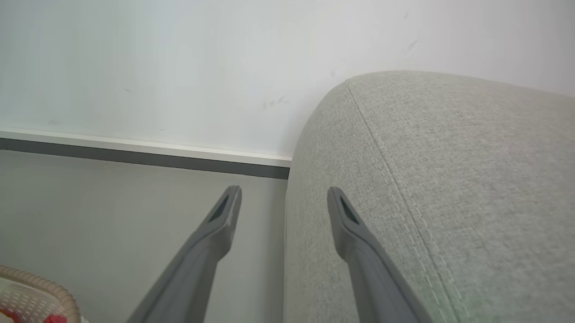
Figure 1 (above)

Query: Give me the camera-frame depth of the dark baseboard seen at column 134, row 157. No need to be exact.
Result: 53 centimeters
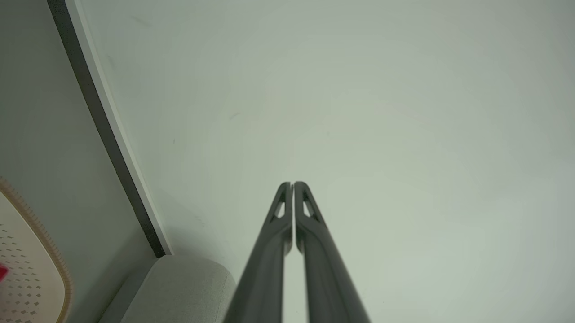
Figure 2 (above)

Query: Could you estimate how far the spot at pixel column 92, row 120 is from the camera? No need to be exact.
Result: 55 centimeters
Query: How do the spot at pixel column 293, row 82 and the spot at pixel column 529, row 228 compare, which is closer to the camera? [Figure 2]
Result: The spot at pixel column 293, row 82
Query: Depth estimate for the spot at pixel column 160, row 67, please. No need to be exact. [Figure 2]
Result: 50 centimeters
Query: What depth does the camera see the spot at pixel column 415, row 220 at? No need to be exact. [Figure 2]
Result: 72 centimeters
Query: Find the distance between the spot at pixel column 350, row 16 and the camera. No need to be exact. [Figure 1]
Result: 33 centimeters
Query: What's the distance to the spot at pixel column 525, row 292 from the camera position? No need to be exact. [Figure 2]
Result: 90 centimeters
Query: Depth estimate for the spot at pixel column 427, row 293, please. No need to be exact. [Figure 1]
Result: 9 centimeters
